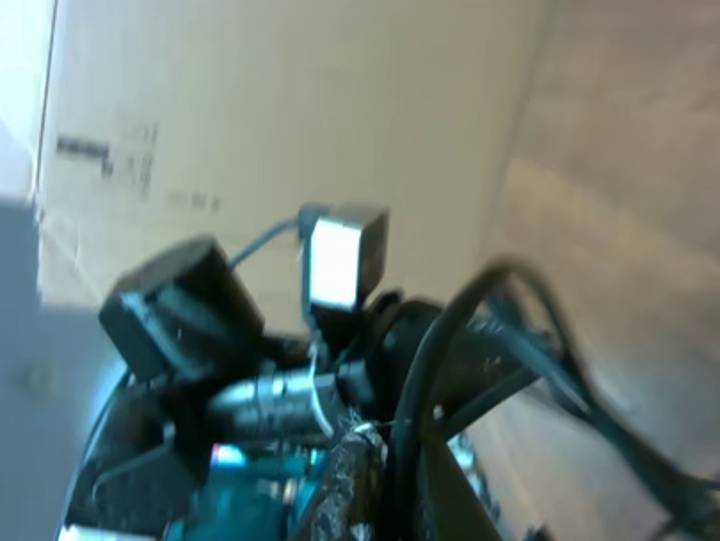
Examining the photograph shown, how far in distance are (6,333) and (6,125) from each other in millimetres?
2140

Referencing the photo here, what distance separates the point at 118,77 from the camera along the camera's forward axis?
0.844 m

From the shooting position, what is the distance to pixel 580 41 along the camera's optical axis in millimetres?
716

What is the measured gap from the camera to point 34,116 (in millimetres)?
865

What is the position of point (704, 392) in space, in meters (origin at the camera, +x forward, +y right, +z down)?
(0.442, 0.277, 0.098)

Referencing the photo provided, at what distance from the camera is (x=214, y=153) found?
888 millimetres

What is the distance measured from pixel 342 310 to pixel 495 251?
615mm

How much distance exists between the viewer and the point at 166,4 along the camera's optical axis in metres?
0.816

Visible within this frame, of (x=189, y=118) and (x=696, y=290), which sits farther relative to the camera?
(x=189, y=118)

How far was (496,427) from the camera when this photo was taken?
0.775 metres

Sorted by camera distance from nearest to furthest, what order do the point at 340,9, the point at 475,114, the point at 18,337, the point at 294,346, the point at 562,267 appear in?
1. the point at 294,346
2. the point at 562,267
3. the point at 340,9
4. the point at 475,114
5. the point at 18,337

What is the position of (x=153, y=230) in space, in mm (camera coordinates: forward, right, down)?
(919, -315, -63)

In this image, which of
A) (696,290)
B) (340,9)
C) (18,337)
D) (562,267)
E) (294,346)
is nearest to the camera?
(294,346)

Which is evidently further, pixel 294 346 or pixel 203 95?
pixel 203 95

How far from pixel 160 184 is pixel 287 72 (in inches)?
10.04

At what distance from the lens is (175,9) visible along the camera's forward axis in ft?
2.690

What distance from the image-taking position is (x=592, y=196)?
638mm

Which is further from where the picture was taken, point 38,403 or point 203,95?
point 38,403

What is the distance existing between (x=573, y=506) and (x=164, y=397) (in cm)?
45.4

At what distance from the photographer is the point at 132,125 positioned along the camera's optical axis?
2.844ft

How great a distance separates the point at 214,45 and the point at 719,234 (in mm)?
701

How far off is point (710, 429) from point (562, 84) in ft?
1.605

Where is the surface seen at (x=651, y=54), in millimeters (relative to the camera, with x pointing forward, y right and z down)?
(572, 307, -227)
